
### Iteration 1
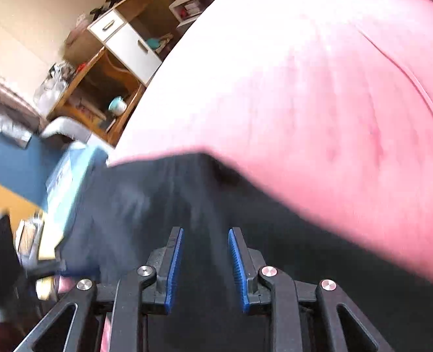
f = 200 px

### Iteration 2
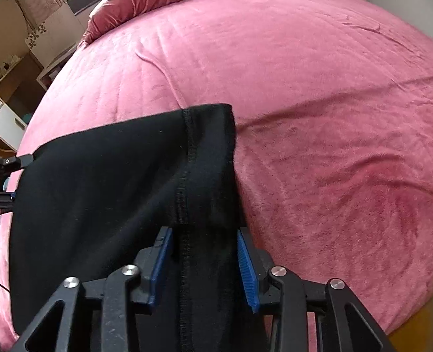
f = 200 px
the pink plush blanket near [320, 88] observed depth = 21.9 cm
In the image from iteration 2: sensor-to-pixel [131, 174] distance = 14.1 cm
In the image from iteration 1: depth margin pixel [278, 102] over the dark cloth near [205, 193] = 2.8 cm
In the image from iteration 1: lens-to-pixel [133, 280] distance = 6.5 cm
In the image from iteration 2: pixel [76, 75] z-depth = 46.8 cm
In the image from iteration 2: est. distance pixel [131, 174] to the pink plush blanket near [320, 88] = 24.1 cm
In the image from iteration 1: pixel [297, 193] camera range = 15.0 cm
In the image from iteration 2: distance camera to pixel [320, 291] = 6.8 cm
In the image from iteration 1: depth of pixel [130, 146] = 31.4 cm
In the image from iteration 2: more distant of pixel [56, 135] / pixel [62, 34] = pixel [62, 34]
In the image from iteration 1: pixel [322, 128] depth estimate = 16.4 cm
